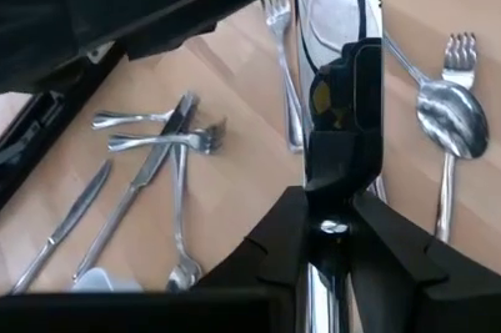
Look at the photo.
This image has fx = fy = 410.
1. If a hook dragged the spoon at pixel (451, 115) horizontally until it lined up with the picture's centre, would it move right or left?
Left
2. Suppose a hand presses on the camera-view left side of the knife at pixel (86, 197) and shoves it sideways; will the knife at pixel (86, 197) go toward the gripper or away from the gripper?
Toward the gripper
3. A person stands across from the camera looking straight at it. To that person, is the utensil handle at pixel (447, 177) on the right or left side of the knife at pixel (86, 197)?
Left
4. Does the spoon at pixel (451, 115) fail to be nearer the camera than the knife at pixel (86, 197)?
No
